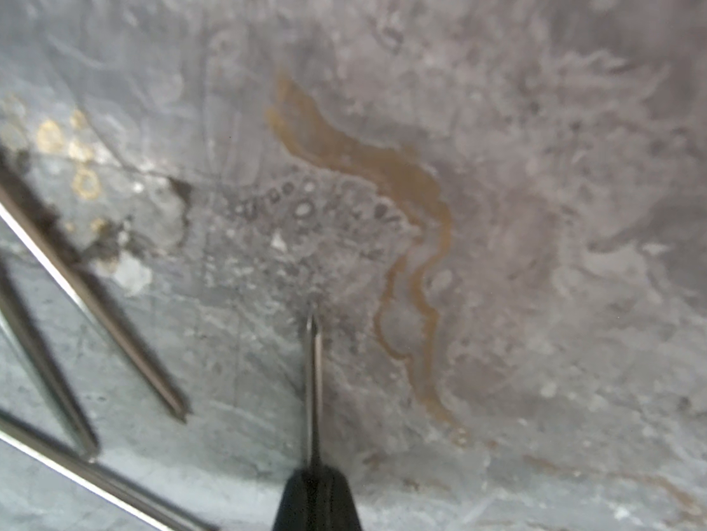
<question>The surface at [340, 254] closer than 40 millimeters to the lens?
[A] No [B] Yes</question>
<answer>[A] No</answer>
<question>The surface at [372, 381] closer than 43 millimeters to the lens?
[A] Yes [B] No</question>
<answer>[B] No</answer>
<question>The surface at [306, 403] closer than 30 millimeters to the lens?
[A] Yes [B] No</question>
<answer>[B] No</answer>
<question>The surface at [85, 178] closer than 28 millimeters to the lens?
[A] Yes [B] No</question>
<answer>[B] No</answer>
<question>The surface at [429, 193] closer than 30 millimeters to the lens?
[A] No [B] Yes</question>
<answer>[A] No</answer>
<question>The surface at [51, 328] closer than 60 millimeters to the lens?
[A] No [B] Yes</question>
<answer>[A] No</answer>
